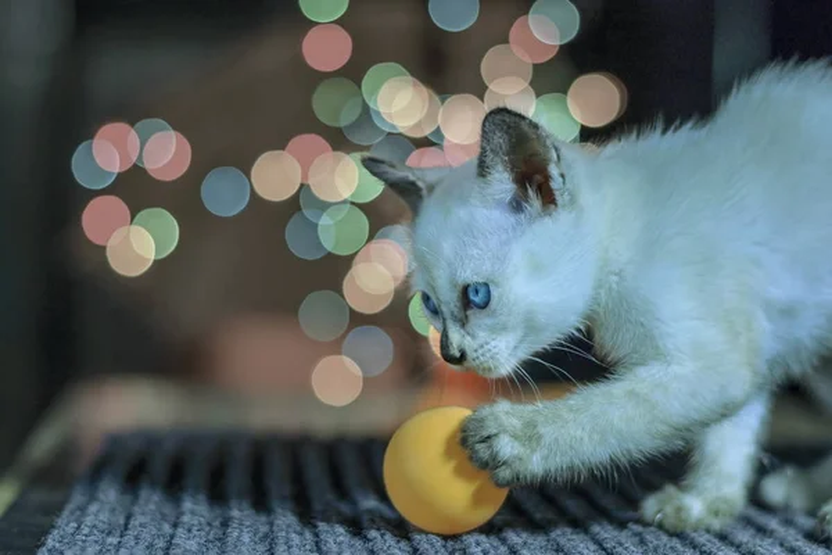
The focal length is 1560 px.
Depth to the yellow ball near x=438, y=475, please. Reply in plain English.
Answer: 49.4 centimetres, roughly.
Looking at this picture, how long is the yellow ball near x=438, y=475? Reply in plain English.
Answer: My estimate is 4.0 centimetres.
